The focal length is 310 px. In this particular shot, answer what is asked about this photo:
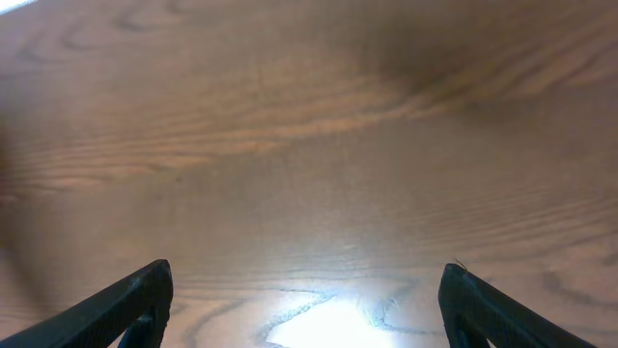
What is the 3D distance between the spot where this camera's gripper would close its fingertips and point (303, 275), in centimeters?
28.1

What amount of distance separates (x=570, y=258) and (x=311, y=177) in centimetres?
27.0

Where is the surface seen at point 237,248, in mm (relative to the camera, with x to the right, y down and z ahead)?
(-85, 94, 387)

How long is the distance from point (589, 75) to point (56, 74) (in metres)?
0.714

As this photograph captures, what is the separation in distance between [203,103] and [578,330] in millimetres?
480

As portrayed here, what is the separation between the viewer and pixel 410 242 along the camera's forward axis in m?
0.337

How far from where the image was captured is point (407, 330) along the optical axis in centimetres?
32.8

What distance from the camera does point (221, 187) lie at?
40.2 centimetres

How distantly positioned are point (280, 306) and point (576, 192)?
331mm

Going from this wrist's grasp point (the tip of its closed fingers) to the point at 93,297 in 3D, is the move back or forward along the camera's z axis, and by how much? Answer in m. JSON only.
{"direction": "back", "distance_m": 0.026}

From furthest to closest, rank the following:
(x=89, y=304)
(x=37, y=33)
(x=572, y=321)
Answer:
(x=37, y=33), (x=572, y=321), (x=89, y=304)

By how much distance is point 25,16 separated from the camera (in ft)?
1.742

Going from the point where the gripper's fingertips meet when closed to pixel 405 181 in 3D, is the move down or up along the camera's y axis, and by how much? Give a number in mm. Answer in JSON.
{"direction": "up", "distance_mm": 25}

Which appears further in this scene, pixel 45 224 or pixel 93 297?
pixel 45 224

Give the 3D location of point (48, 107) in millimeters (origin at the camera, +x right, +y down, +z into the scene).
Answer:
(-411, -104, 496)

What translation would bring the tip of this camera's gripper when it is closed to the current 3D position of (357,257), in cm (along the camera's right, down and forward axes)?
(5.8, 6.0, 25.5)

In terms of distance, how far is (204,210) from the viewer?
404 millimetres

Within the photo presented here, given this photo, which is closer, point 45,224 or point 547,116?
point 547,116

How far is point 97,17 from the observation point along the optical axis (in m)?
0.490

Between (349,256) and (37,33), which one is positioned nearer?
(349,256)

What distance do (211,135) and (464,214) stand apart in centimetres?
31.7

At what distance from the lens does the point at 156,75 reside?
447 millimetres

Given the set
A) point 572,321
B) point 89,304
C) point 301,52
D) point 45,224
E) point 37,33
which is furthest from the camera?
point 37,33

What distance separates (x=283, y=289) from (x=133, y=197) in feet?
0.808

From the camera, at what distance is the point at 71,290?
17.47 inches

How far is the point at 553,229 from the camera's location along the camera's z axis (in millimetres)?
305

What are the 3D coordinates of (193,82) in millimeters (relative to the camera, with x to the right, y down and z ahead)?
(-155, -124, 430)
